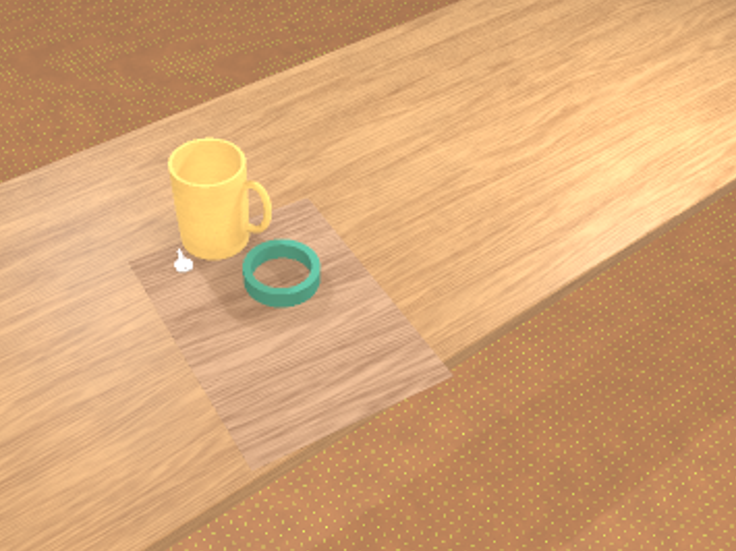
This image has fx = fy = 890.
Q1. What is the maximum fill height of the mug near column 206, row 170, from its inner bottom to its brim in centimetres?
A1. 12

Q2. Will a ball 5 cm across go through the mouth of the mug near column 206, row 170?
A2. Yep.

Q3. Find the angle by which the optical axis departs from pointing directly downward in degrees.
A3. 44

